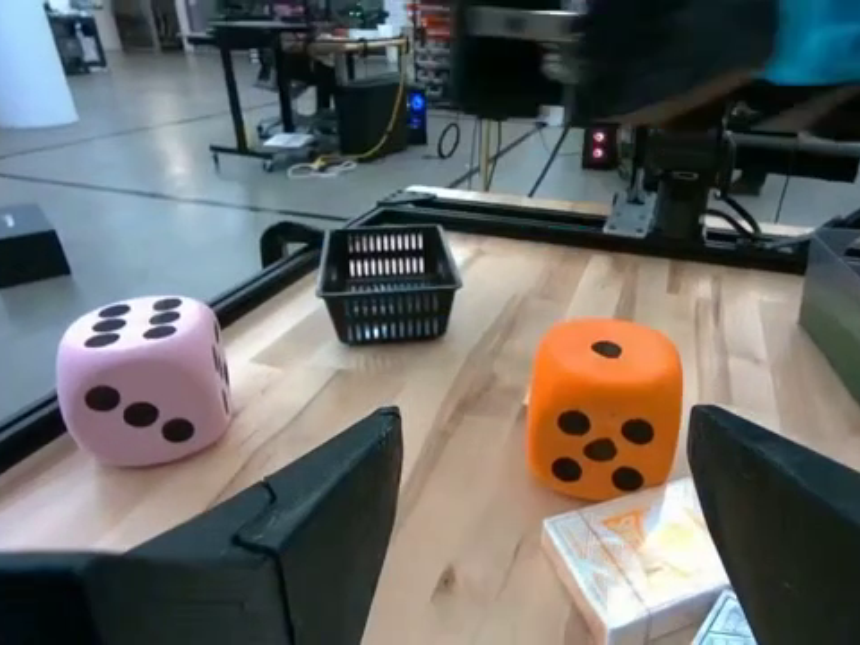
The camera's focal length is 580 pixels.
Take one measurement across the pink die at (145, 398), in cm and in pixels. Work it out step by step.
Real span ~ 10.0 cm
Opposite edges: (127, 302), (158, 462)
Span in pixels = sqrt((158 - 127)**2 + (462 - 302)**2) = 163 px
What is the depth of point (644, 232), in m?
0.67
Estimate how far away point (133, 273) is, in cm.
266.9
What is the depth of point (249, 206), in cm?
353.2
